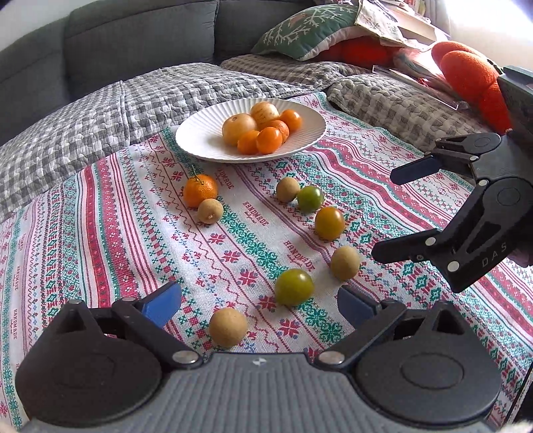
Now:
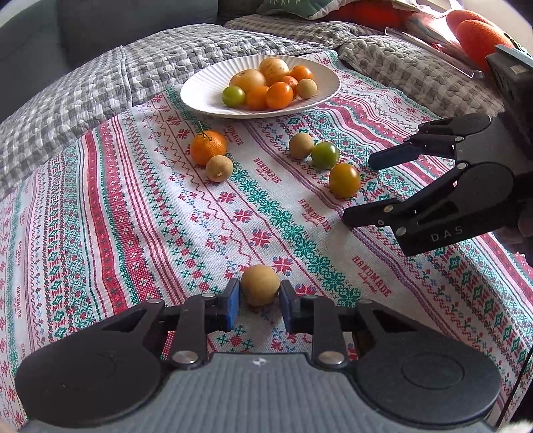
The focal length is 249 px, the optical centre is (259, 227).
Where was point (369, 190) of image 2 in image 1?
[352, 230]
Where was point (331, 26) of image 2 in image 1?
[321, 66]
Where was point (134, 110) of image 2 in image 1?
[132, 149]
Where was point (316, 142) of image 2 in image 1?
[303, 185]
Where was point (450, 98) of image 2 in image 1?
[434, 133]
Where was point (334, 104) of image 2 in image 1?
[321, 146]
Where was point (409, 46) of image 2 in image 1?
[395, 83]
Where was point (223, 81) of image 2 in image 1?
[216, 124]
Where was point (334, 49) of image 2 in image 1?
[323, 90]
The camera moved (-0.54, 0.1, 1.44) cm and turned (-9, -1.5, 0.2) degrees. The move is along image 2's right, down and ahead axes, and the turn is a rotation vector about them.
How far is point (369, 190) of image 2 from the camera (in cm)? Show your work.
Match in image 1: (352, 230)
Lens distortion: too large to triangulate
Estimated depth ≈ 21.4 cm
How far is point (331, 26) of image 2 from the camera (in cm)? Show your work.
Match in image 1: (321, 66)
Lens distortion: too large to triangulate
Estimated depth ≈ 40.4 cm
